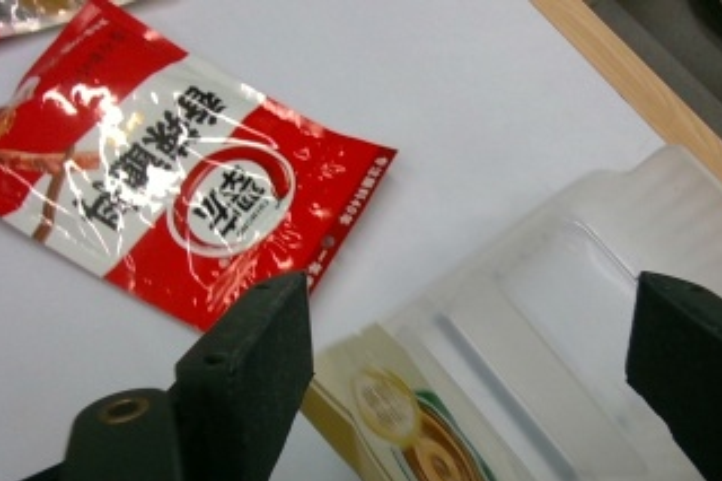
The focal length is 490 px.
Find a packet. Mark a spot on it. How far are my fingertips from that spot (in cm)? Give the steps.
Where the fingertips would meet: pixel (466, 299), depth ≈ 11.2 cm
Packet: pixel (159, 172), depth ≈ 28.9 cm
Forward = object depth - fingertip depth = 28.9 - 11.2 = 17.7 cm
Right of the fingertips ≈ -16.8 cm
Down from the fingertips ≈ -6.4 cm
Total distance = √(forward² + right² + down²) = √(17.7² + (-16.8)² + (-6.4)²) = 25.2 cm
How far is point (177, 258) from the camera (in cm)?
27.2
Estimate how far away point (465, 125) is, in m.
0.368
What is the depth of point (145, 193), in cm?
28.2
